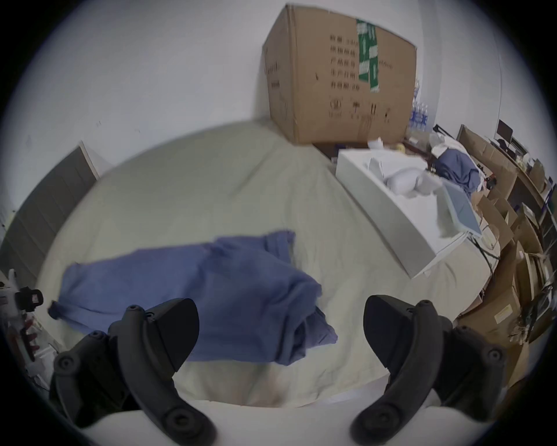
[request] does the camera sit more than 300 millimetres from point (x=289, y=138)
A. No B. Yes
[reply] B
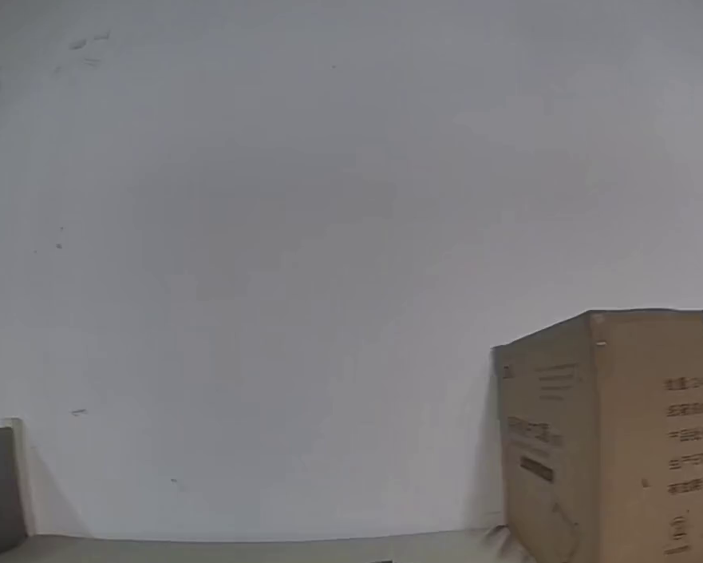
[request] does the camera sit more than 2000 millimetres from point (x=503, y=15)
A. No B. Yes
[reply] A
